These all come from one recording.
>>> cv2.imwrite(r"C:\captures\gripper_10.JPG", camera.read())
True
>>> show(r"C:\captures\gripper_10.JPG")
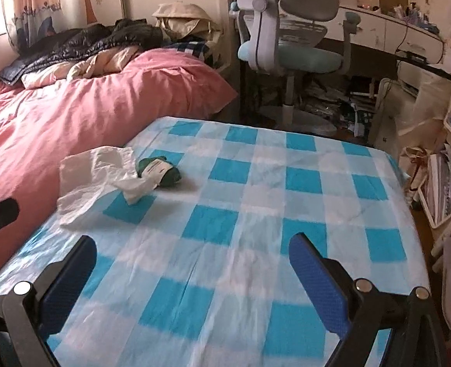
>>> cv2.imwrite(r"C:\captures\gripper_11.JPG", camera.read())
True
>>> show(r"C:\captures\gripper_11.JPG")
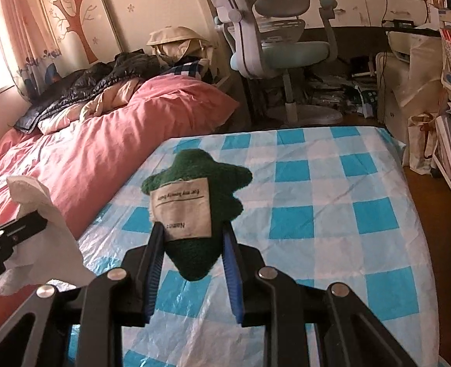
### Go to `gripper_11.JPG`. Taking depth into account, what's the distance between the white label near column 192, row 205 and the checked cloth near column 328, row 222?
Approx. 219 mm

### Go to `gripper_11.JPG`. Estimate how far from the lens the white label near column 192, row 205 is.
Approx. 118 mm

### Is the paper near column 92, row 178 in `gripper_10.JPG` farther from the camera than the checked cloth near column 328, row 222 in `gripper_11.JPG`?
Yep

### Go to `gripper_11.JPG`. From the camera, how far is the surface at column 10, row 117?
Approx. 1017 mm

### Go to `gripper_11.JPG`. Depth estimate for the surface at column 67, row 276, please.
Approx. 150 mm

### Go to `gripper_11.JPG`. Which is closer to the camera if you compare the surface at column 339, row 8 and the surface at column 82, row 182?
The surface at column 82, row 182

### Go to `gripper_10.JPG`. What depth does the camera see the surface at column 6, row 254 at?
Approx. 199 mm

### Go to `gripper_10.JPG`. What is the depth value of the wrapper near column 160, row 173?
Approx. 318 mm

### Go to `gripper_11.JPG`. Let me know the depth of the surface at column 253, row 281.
Approx. 80 mm

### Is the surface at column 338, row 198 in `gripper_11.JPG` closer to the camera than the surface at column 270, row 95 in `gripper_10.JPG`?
Yep

